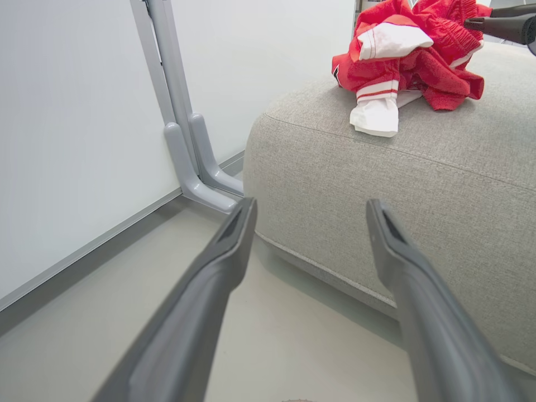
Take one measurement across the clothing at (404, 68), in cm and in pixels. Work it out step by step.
True size ≈ 16.7 cm
Endpoints: (332, 68), (464, 68)
Size in pixels = 464 - 332 = 132 px
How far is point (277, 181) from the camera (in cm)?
40.3
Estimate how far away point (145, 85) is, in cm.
52.7
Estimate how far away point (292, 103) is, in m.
0.411
